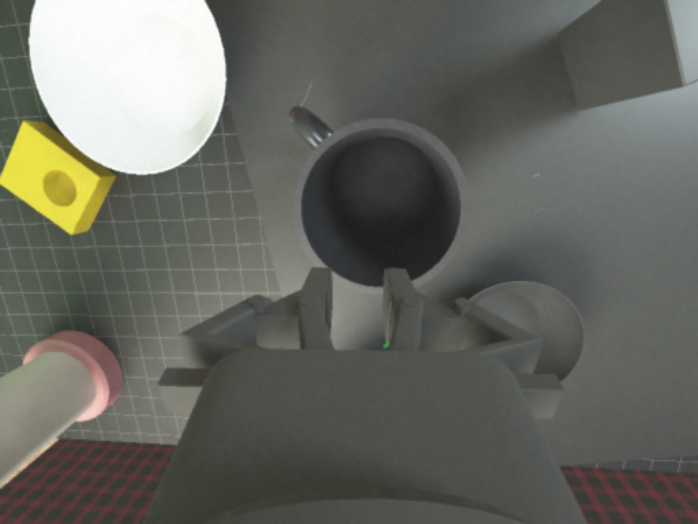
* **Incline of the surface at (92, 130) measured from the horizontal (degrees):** 55
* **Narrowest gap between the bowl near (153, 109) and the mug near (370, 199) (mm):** 51
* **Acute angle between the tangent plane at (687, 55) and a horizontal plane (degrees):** 1
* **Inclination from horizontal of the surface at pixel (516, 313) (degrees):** 0
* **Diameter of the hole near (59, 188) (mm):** 30
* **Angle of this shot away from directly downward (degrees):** 17
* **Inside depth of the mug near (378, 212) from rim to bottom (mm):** 103
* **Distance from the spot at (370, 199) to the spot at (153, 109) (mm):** 181
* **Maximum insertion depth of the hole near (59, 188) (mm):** 14
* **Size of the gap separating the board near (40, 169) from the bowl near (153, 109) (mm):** 34
